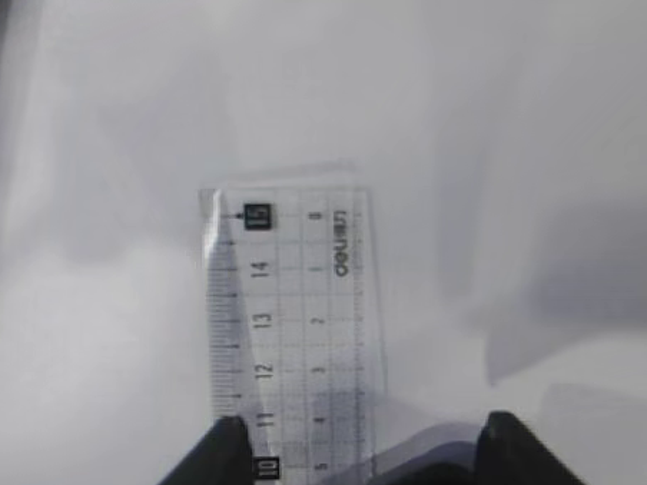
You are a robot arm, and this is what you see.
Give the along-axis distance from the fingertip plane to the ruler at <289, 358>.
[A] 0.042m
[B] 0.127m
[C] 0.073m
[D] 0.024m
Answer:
[D] 0.024m
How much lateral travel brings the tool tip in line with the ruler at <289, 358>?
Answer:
left by 0.014m
